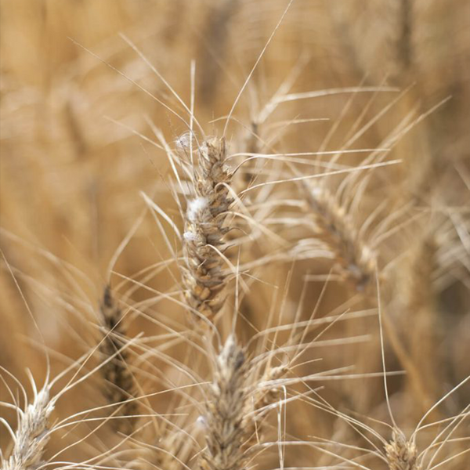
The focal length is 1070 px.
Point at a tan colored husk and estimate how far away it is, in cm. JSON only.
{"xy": [207, 231], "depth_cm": 45.5}
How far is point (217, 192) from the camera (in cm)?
45.2
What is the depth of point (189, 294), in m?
0.475
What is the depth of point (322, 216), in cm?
54.5
